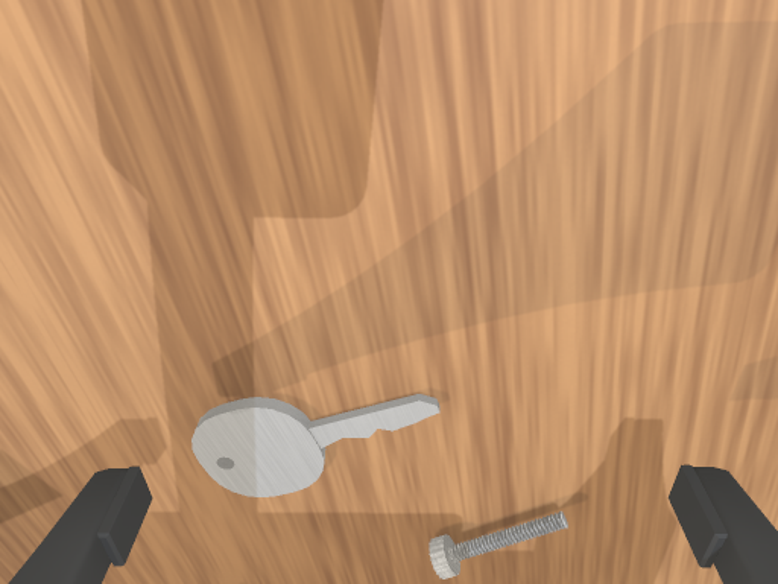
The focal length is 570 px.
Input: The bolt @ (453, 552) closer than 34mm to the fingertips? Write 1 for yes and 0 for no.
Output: 0
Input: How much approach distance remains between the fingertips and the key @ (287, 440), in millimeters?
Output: 16mm
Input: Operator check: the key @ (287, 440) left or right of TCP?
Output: Left
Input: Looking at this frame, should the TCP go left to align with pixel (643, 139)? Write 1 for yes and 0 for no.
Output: 0
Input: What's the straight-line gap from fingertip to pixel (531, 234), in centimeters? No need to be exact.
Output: 5cm
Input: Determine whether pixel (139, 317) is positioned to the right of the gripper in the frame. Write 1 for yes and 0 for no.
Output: 0
